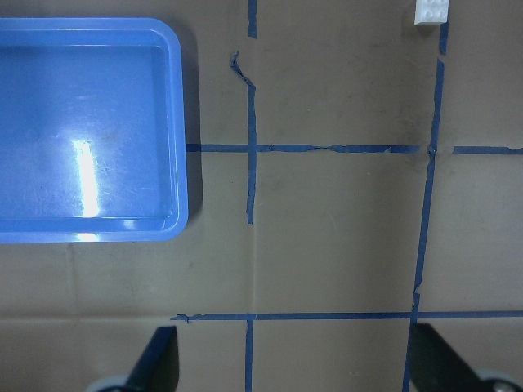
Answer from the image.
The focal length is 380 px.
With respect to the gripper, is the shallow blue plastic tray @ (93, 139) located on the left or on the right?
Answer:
Relative to my fingers, the shallow blue plastic tray is on my left.
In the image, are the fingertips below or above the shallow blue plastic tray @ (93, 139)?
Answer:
In the image, the fingertips are below the shallow blue plastic tray @ (93, 139).
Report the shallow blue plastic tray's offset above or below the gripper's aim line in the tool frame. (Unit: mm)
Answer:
The up/down move of the end effector in its own frame that lines it up with the shallow blue plastic tray is 94 mm up.
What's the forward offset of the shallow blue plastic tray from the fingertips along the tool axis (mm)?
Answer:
Only counting the approach direction, the shallow blue plastic tray is forward of the fingertip plane by 335 mm.
